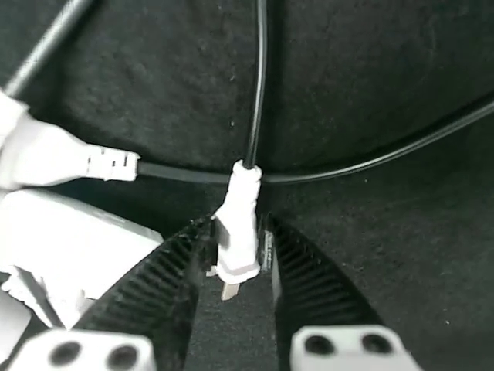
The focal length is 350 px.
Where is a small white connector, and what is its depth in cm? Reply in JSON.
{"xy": [237, 267], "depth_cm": 12.0}
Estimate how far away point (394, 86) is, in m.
0.104
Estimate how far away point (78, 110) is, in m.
0.110
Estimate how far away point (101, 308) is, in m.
0.087
